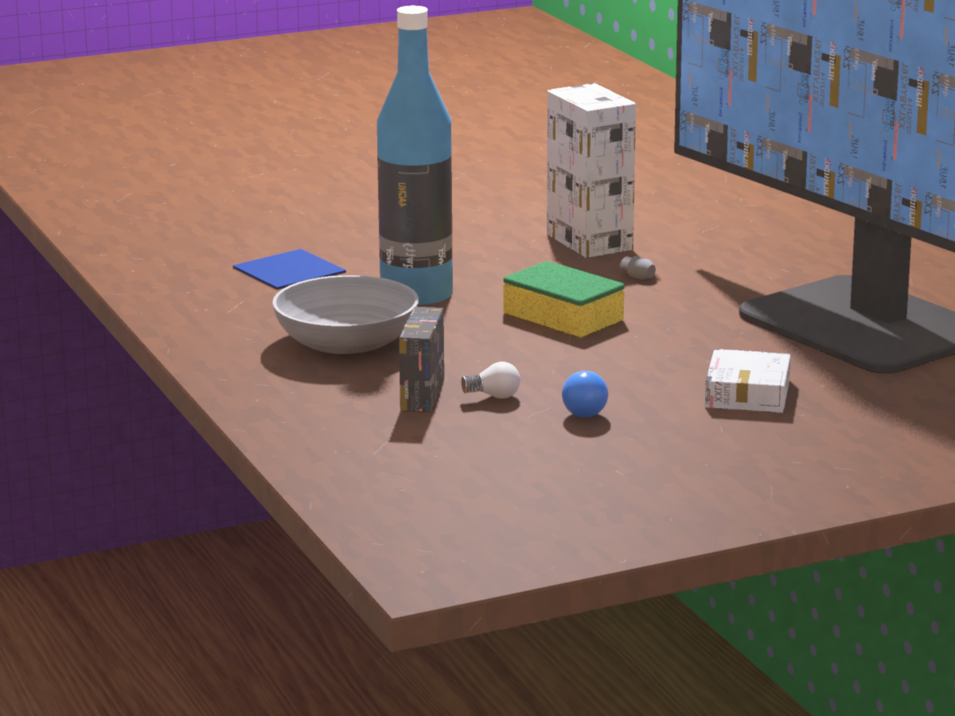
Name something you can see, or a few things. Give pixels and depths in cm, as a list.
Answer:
- box (421,359): 238.2 cm
- sponge (563,298): 257.5 cm

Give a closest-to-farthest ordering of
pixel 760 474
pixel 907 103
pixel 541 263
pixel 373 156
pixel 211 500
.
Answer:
pixel 760 474
pixel 907 103
pixel 541 263
pixel 373 156
pixel 211 500

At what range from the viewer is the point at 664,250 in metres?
2.82

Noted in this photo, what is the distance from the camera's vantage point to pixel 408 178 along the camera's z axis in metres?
2.62

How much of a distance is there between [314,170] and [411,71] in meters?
0.52

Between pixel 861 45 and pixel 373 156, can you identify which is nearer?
pixel 861 45

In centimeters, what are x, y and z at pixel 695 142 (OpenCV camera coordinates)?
(23.1, -22.9, 274.5)

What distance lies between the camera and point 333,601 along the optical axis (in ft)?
12.16

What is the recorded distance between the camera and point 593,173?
9.079 ft

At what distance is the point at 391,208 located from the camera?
2.64m

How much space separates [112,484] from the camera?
3.84m

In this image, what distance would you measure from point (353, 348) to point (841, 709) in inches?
43.42

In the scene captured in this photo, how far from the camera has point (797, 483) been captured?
7.376 feet

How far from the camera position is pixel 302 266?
277.2cm

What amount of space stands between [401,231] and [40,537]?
1.37 m

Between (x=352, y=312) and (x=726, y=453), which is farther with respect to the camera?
(x=352, y=312)

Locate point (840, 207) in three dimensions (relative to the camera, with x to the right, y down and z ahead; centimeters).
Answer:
(36.2, -15.1, 258.7)

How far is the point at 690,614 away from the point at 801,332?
1.17 m
